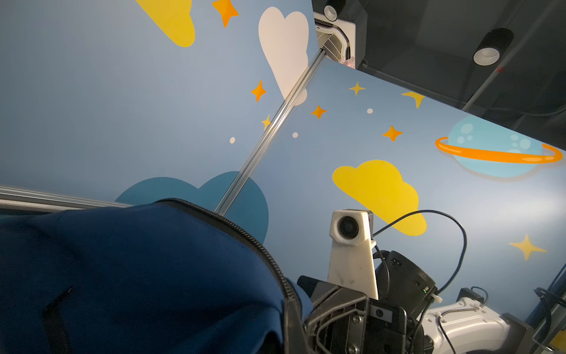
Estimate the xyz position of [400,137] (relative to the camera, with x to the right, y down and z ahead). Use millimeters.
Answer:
(415, -177, 671)

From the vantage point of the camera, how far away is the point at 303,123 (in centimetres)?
78.6

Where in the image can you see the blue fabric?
(138, 260)

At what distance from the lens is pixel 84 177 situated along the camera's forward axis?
44.2 centimetres

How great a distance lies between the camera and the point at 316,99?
30.89 inches

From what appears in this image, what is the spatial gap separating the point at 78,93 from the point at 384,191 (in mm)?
800

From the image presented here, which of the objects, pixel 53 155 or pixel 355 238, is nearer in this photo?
pixel 355 238

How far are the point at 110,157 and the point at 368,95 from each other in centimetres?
80.9

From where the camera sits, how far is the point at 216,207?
2.692ft

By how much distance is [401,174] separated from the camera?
2.143 feet

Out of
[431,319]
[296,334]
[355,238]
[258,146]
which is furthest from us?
[258,146]

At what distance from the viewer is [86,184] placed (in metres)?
0.452

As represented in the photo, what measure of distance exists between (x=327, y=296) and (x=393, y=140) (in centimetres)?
66.7

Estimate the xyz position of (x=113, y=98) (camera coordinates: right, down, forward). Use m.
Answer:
(-0.340, -0.182, 0.408)

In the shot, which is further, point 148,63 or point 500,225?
point 500,225

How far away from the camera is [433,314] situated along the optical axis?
332 mm

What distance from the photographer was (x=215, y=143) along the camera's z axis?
658 mm

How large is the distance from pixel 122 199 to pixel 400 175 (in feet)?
2.730
